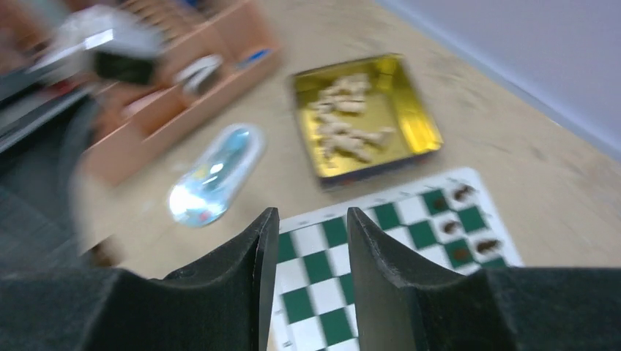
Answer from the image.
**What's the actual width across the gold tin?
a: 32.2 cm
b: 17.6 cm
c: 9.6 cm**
b: 17.6 cm

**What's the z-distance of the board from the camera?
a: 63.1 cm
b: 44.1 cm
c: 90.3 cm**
b: 44.1 cm

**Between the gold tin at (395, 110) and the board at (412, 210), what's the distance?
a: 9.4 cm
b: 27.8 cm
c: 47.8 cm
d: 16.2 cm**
d: 16.2 cm

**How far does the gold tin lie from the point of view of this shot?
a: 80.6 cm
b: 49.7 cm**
b: 49.7 cm

